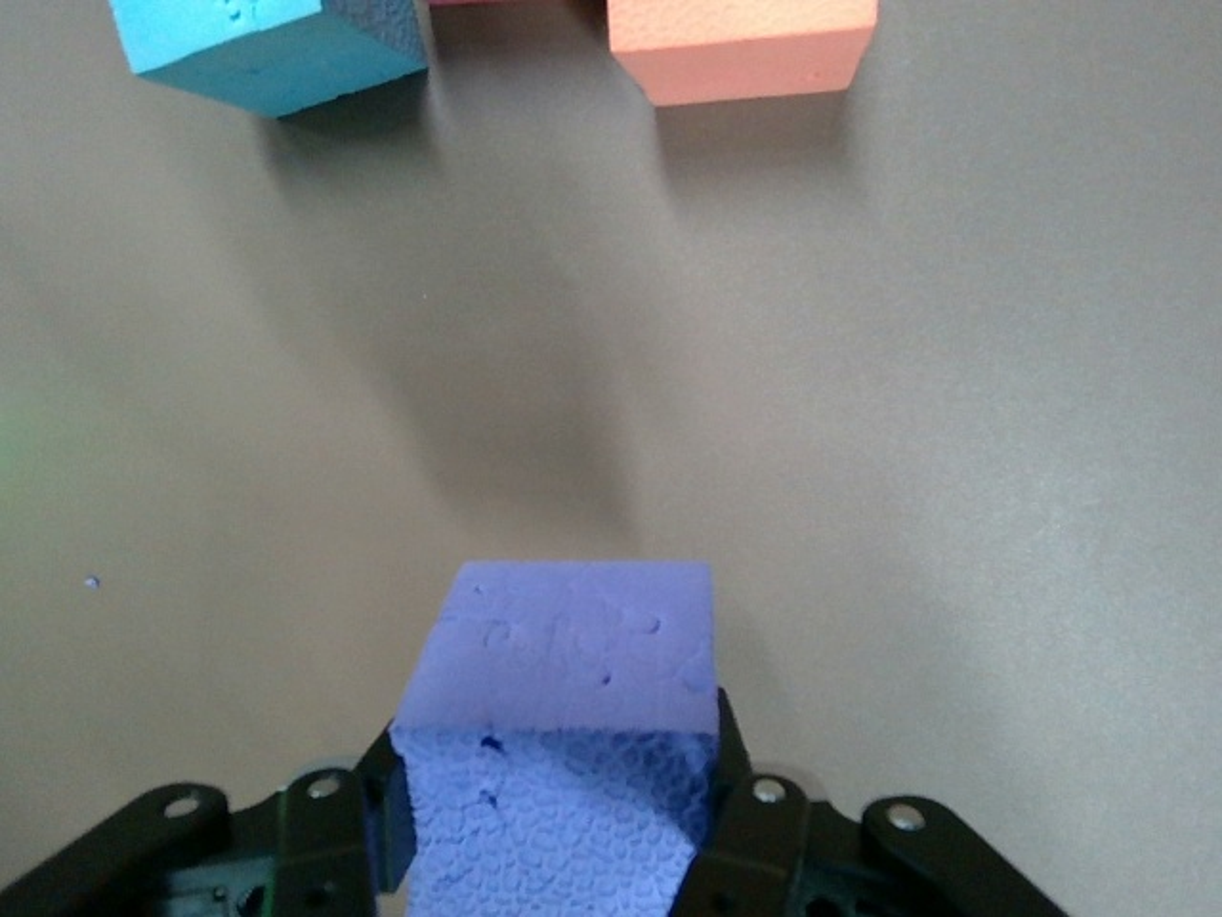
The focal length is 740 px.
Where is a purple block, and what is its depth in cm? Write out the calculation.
Pixel: (554, 734)
Opposite edges: (394, 739), (716, 737)
Apparent size = √((716 − 394)² + (739 − 737)²) = 322 px
True size ≈ 5.5 cm
Depth = focal length × true size ÷ apparent size = 740 × 5.5 ÷ 322 = 12.6 cm
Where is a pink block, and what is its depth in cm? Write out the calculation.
Pixel: (690, 52)
Opposite edges: (613, 52), (863, 52)
Apparent size = 863 − 613 = 250 px
True size ≈ 6.2 cm
Depth = focal length × true size ÷ apparent size = 740 × 6.2 ÷ 250 = 18.4 cm
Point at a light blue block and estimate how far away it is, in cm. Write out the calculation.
Pixel: (273, 58)
Opposite edges: (128, 58), (424, 58)
Apparent size = 424 − 128 = 296 px
True size ≈ 8.2 cm
Depth = focal length × true size ÷ apparent size = 740 × 8.2 ÷ 296 = 20.5 cm
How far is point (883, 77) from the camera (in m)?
0.217
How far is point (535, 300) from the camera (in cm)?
25.5
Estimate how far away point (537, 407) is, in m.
0.266
